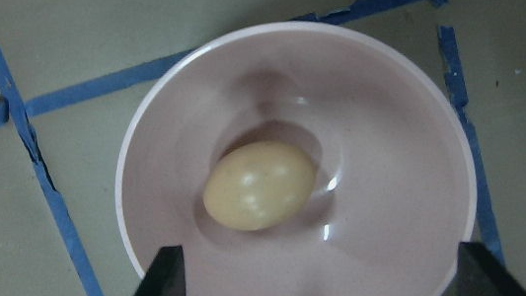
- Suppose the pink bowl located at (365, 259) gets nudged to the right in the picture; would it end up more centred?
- No.
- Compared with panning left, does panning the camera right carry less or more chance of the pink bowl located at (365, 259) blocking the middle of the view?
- More.
